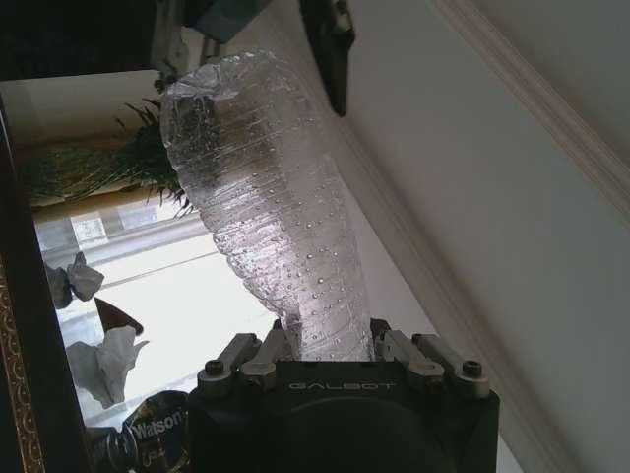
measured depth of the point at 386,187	2.27 meters
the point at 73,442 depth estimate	0.29 meters
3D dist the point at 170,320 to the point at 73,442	1.89 meters
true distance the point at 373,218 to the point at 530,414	1.24 meters
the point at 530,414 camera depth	1.83 meters
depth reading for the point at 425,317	1.98 meters
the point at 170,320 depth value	2.08 meters
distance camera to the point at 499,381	1.93 meters
